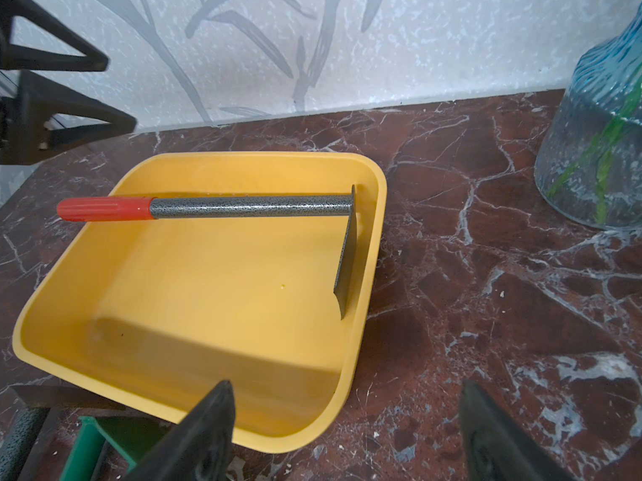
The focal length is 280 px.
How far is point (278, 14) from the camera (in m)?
0.407
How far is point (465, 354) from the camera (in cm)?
24.7
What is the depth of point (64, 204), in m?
0.322
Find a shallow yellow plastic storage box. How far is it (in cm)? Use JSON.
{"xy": [169, 306], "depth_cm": 33.7}
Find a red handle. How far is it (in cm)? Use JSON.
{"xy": [88, 208], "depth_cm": 31.8}
